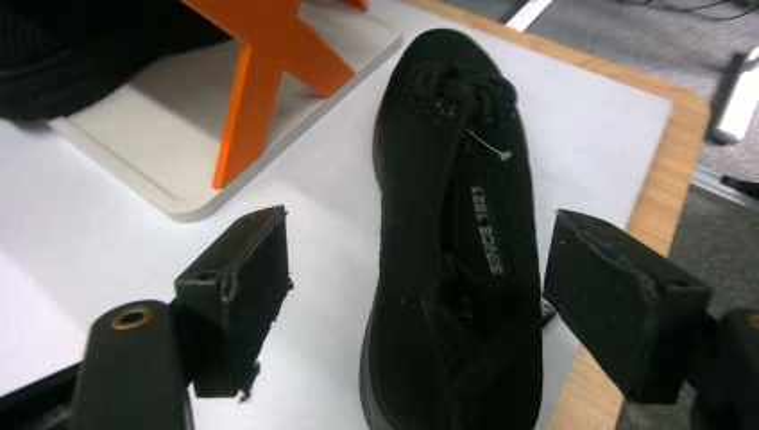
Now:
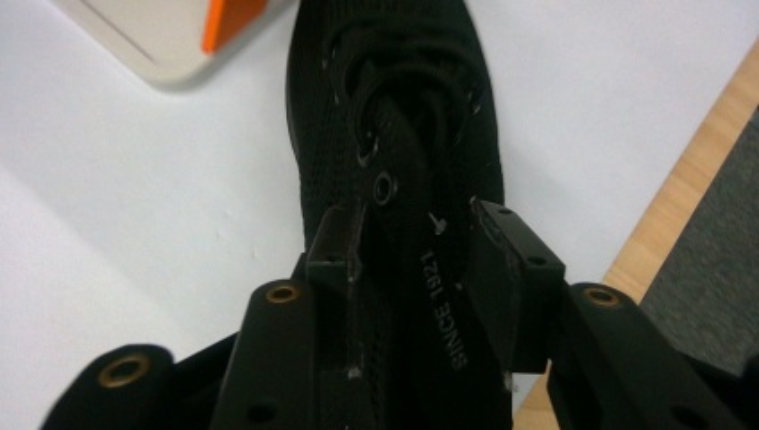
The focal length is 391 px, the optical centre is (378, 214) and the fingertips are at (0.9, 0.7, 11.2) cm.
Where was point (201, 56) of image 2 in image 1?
[213, 192]
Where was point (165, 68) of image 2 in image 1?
[184, 204]
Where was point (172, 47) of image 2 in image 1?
[190, 185]
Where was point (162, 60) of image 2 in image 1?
[181, 197]
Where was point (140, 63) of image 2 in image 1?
[162, 200]
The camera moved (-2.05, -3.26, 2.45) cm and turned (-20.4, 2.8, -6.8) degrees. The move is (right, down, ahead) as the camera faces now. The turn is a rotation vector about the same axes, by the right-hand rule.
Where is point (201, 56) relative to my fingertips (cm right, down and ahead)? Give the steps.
Same point in image 1: (213, 192)
Lens distortion: small
With the camera's turn undone = (213, 192) rotated by (20.4, -2.8, 6.8) degrees = (185, 17)
Disparity in y = 17 - 56 = -39 px
Pixels from centre = 17 - 214 = -197 px
Depth = (focal length * move down - pixels from centre * move ahead) / disparity = (391 * (-3.26) - (-197) * 2.45) / (-39) = (-1274.66 - (-482.65)) / (-39) = -792.01 / (-39) = 20.3 cm
Right of the camera: about -9.3 cm
Down from the camera: about -8.3 cm
Offset = (right, down, depth) - fingertips = (-9.3, -8.3, 20.3) - (0.9, 0.7, 11.2) = (-10.2, -9.0, 9.1) cm
Between the fingers? no
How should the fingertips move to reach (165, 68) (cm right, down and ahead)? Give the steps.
Same point in image 1: (184, 204)
Lens distortion: small
With the camera's turn undone = (184, 204) rotated by (20.4, -2.8, 6.8) degrees = (152, 27)
Disparity in y = 27 - 68 = -41 px
Pixels from centre = 27 - 214 = -187 px
Depth = (focal length * move down - pixels from centre * move ahead) / disparity = (391 * (-3.26) - (-187) * 2.45) / (-41) = (-1274.66 - (-458.15)) / (-41) = -816.51 / (-41) = 19.9 cm
Right of the camera: about -11.0 cm
Down from the camera: about -7.5 cm
Offset = (right, down, depth) - fingertips = (-11.0, -7.5, 19.9) - (0.9, 0.7, 11.2) = (-11.9, -8.2, 8.7) cm
Between the fingers? no
